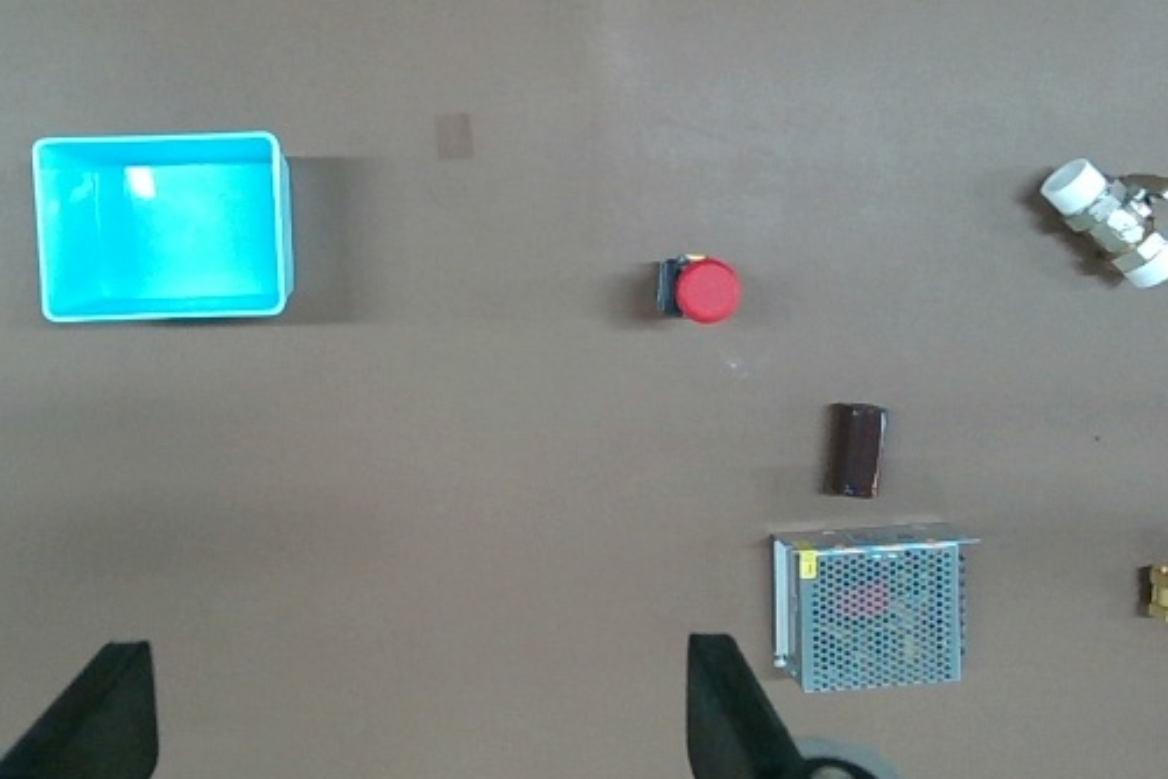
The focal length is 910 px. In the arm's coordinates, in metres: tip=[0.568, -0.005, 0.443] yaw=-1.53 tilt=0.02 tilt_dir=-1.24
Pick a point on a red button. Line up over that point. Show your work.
Red button: pixel (705, 290)
Spot straight below the gripper: (453, 356)
Offset right in the picture ≈ 0.152 m
Offset up in the picture ≈ 0.045 m
Picture right, in the arm's axes = (cos(yaw), sin(yaw)) = (cos(-1.53), sin(-1.53)) = (0.041, -0.999)
Picture up, in the arm's axes = (-sin(yaw), cos(yaw)) = (0.999, 0.041)
Move = offset right * picture right + offset up * picture up = 0.152 * (0.041, -0.999) + 0.045 * (0.999, 0.041) = (0.051, -0.150) m
New position = tip + move = (0.568, -0.005) + (0.051, -0.150) = (0.619, -0.155) m
Length of the move = sqrt(0.051^2 + (-0.150)^2) = 0.158 m
Already lined up (within 0.02 m)? 0.158 >= 0.02, so no
